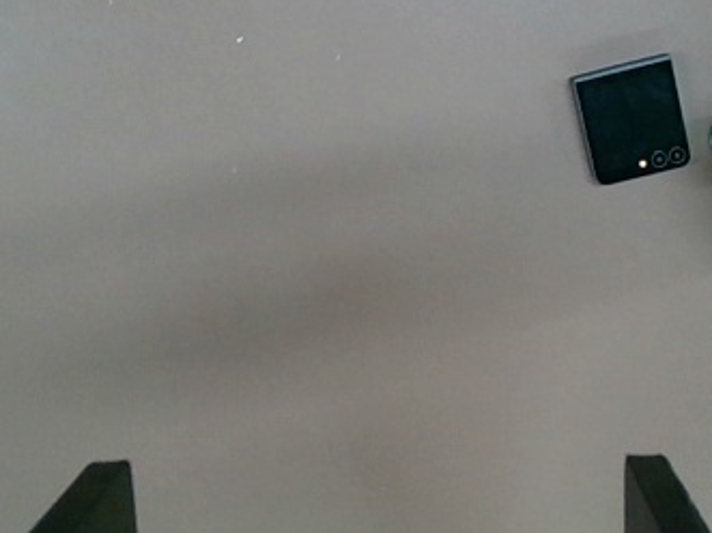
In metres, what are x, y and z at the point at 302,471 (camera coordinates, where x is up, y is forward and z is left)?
(-0.164, 0.701, 0.042)

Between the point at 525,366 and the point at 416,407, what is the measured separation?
0.093 m

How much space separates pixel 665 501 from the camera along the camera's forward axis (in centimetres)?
13.0

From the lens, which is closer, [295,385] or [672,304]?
[672,304]

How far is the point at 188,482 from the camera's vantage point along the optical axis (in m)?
0.717

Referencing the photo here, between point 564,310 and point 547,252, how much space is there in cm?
4.8

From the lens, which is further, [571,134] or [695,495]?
[695,495]

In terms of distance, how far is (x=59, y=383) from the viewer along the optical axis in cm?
70.4

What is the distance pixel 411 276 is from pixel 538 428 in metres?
0.160

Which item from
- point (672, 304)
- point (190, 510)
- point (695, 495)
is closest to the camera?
point (672, 304)

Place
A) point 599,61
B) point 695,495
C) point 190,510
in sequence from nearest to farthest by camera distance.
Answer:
1. point 599,61
2. point 695,495
3. point 190,510

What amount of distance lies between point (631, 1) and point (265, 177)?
297 mm

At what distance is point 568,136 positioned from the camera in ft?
1.947

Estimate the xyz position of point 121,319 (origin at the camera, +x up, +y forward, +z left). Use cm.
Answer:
(-3.9, 68.0, 18.2)

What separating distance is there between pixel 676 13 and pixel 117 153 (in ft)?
1.393

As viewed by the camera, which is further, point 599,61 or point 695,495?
point 695,495

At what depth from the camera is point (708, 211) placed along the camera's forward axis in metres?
0.597

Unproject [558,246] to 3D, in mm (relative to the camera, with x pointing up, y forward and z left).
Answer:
(15, 619, -152)

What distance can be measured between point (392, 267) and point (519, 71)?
176mm

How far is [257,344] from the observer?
2.207 feet

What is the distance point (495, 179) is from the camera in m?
0.610

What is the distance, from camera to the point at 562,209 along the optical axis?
61.0 cm

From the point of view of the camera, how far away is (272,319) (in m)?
0.665
